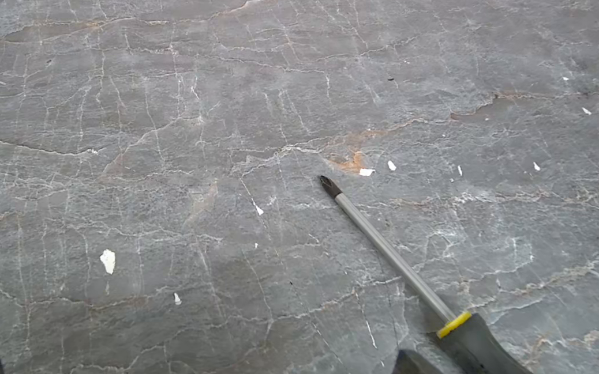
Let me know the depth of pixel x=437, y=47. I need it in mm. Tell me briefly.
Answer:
Roughly 273 mm.
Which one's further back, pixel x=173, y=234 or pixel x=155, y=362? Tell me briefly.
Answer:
Farther: pixel x=173, y=234
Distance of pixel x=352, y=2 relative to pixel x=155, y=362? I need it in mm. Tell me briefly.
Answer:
~252 mm
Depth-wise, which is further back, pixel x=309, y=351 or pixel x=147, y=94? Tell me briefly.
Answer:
Pixel x=147, y=94, I'd say.
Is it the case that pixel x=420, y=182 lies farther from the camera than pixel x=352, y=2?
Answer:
No.
